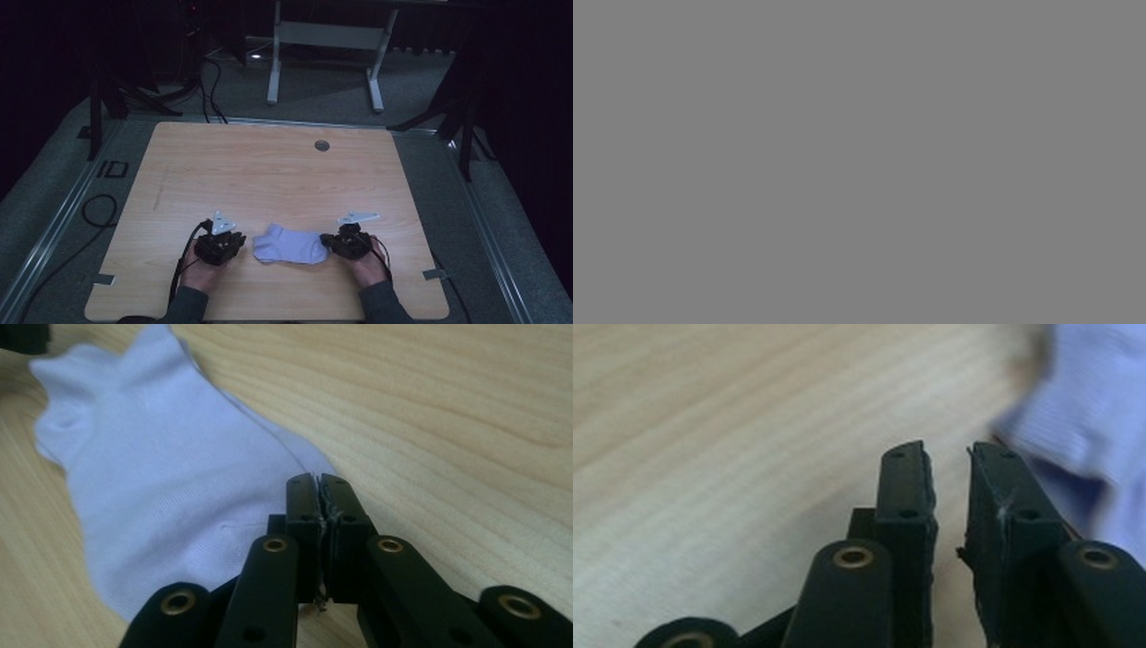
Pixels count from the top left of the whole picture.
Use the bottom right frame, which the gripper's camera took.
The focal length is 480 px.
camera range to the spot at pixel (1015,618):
7.3 centimetres
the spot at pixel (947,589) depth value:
12.3 centimetres
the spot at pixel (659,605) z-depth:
12.2 centimetres
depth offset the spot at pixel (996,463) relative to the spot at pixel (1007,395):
-6.4 centimetres
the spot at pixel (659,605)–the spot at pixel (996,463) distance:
8.9 centimetres
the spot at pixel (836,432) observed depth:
14.3 centimetres
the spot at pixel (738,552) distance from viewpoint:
12.7 centimetres
